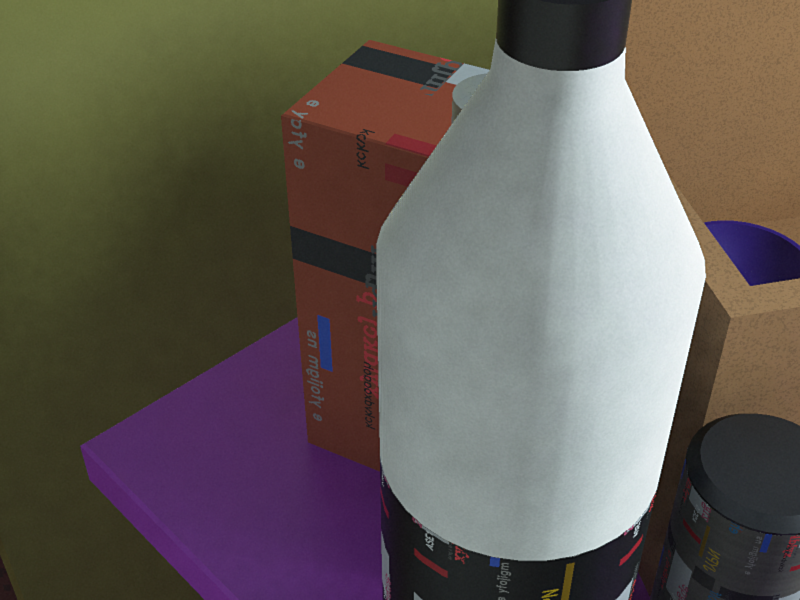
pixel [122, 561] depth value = 91.2 cm
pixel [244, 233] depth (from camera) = 82.6 cm
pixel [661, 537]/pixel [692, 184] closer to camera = pixel [661, 537]
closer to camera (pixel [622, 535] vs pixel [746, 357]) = pixel [622, 535]
